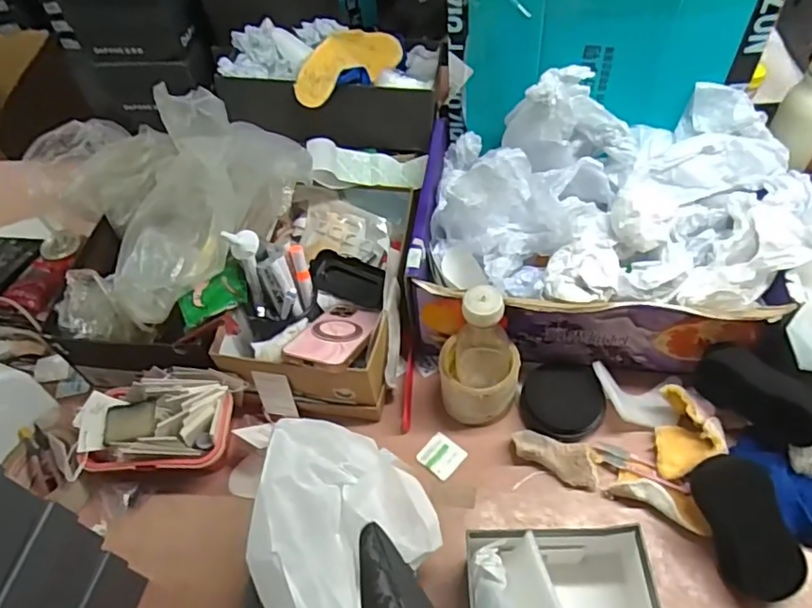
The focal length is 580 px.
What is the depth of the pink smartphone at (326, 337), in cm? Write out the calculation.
Edges: (283, 353), (381, 312)
True size parallel to the image plane ≈ 12.5 cm
Size in pixels = sqrt((381 - 283)^2 + (353 - 312)^2) = 106 px
Distance from the camera = focal length * true size / size in pixels = 580 * 12.5 / 106 = 68.4 cm
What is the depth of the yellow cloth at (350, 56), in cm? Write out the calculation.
Edges: (294, 89), (399, 40)
True size parallel to the image plane ≈ 15.8 cm
Size in pixels = sqrt((399 - 294)^2 + (89 - 40)^2) = 116 px
Distance from the camera = focal length * true size / size in pixels = 580 * 15.8 / 116 = 79.0 cm
